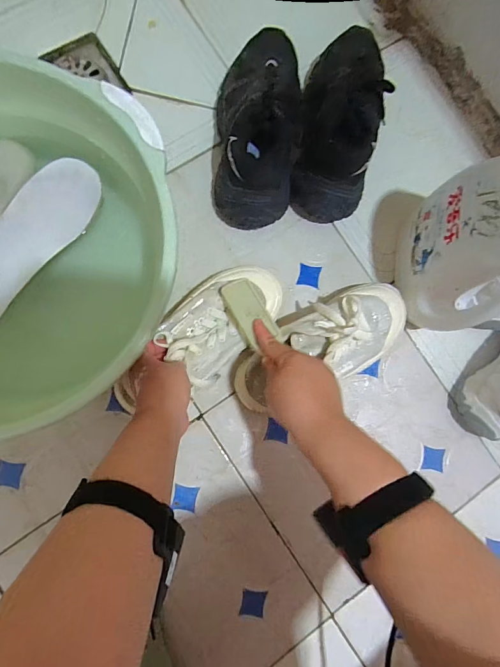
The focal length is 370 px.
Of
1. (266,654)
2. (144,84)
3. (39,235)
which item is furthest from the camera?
(144,84)

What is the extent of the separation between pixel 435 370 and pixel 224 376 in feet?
0.979

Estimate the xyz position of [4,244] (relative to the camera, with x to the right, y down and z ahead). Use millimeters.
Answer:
(-274, -99, 414)

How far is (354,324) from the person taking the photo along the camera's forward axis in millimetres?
419

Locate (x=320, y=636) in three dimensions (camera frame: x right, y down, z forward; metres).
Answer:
(0.089, 0.383, 0.469)

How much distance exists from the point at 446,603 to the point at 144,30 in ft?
2.409

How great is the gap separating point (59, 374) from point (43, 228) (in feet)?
0.565

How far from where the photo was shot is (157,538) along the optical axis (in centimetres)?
27.1

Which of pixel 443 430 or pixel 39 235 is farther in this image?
pixel 443 430

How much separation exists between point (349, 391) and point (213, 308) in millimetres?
217

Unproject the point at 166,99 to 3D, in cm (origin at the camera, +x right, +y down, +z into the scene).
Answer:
(-12.0, -33.4, 53.2)

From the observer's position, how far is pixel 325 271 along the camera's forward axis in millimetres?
526

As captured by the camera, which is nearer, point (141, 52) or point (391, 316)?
point (391, 316)

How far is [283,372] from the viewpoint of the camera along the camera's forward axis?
36.3 centimetres

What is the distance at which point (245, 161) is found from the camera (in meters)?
0.439

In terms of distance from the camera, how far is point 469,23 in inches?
20.94

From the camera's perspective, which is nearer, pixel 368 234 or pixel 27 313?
pixel 27 313

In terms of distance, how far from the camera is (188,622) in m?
0.456

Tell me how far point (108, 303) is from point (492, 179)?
0.446 metres

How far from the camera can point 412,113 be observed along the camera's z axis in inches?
22.19

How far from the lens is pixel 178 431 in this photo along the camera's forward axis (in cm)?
35.2

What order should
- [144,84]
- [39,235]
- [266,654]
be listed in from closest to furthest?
[39,235] < [266,654] < [144,84]

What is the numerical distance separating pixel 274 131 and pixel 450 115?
333 millimetres
